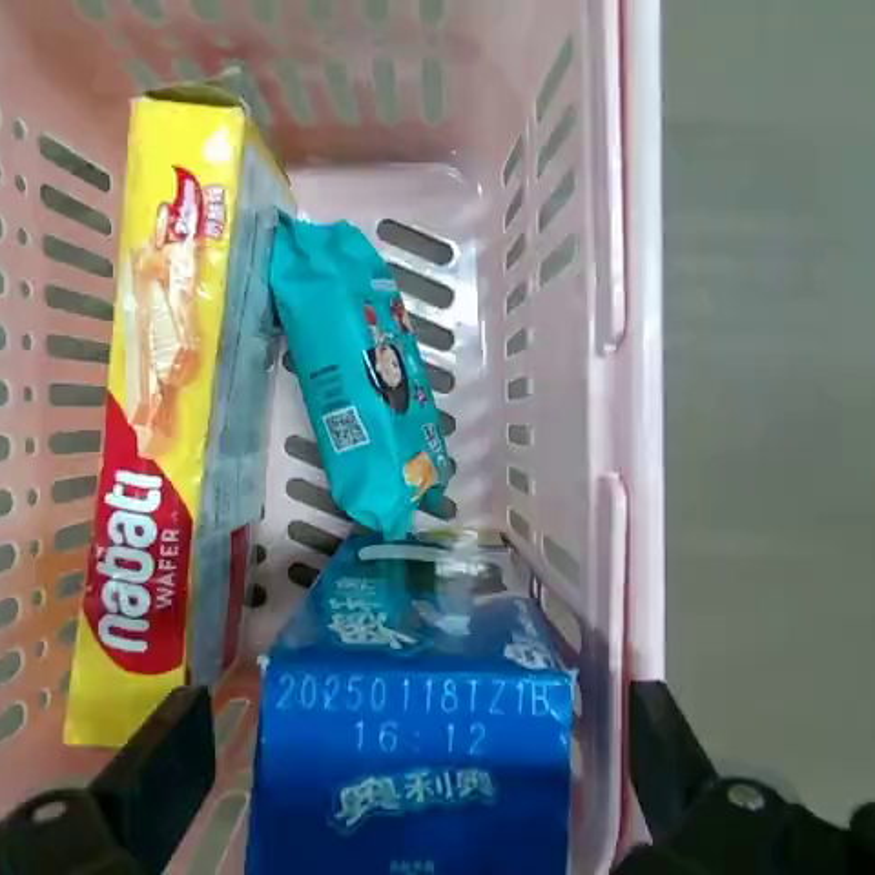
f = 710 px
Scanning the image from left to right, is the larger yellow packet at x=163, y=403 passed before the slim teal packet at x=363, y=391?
yes
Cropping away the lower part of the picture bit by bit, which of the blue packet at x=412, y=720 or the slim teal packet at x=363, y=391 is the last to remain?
the slim teal packet
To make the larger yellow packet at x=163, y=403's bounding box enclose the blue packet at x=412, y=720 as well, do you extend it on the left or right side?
right
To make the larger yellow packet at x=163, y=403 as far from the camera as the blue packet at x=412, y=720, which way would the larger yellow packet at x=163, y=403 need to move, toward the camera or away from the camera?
toward the camera
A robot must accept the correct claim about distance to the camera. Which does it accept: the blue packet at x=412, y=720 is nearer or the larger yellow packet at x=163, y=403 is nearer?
the blue packet is nearer
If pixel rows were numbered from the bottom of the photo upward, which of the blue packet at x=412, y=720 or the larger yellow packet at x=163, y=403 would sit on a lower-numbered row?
the blue packet
